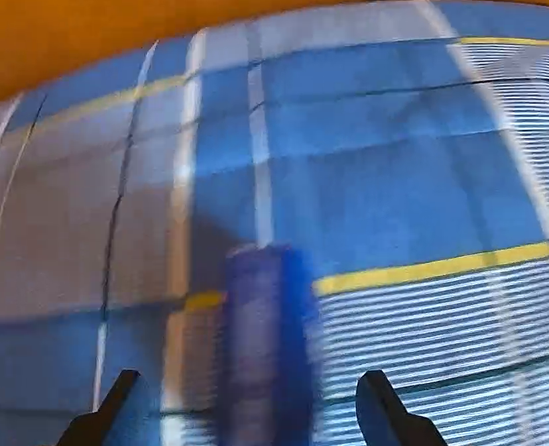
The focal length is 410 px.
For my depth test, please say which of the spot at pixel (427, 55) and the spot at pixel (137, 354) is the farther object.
The spot at pixel (427, 55)
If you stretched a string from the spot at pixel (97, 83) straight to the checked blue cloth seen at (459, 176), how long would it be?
24.8 cm
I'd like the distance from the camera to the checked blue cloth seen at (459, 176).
17.4 cm
